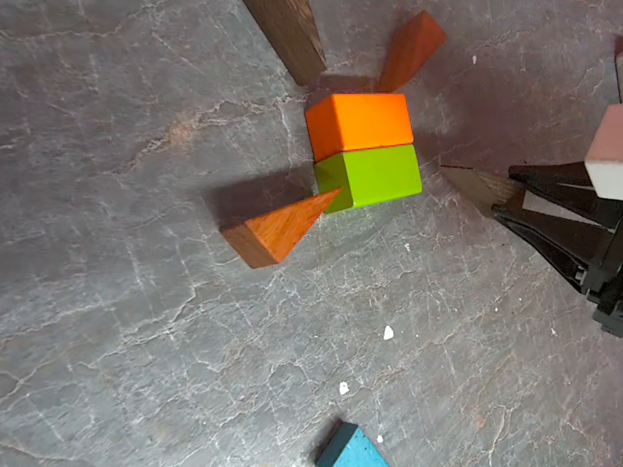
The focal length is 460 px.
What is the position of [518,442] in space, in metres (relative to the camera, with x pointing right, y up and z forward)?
(0.176, -0.167, 0.366)

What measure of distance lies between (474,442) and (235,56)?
301mm

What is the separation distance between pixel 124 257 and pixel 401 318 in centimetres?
17.8

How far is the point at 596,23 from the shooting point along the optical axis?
557 millimetres

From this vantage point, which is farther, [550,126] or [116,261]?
[550,126]

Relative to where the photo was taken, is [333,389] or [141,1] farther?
[333,389]

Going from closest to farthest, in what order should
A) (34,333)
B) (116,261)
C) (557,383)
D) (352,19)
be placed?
1. (34,333)
2. (116,261)
3. (352,19)
4. (557,383)

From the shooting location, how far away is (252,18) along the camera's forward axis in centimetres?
27.5

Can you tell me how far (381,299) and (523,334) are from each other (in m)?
0.174

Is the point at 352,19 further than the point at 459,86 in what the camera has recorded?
No

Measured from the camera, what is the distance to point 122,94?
230mm

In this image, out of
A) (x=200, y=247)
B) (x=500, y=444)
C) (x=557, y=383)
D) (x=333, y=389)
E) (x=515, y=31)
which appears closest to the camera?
(x=200, y=247)

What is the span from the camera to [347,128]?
0.867 ft

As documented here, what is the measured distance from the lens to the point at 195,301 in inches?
9.19

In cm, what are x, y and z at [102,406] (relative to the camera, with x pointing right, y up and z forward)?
(-8.9, -7.0, 20.4)

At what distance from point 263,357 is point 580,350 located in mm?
365

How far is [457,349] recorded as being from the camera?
0.337 metres

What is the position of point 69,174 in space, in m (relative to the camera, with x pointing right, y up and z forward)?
(-0.102, 0.023, 0.212)

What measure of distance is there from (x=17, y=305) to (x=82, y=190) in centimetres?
5.1

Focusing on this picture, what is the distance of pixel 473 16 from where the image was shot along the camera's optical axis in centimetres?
40.3

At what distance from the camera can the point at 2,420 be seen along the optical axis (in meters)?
0.186

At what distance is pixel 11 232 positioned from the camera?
0.197 metres
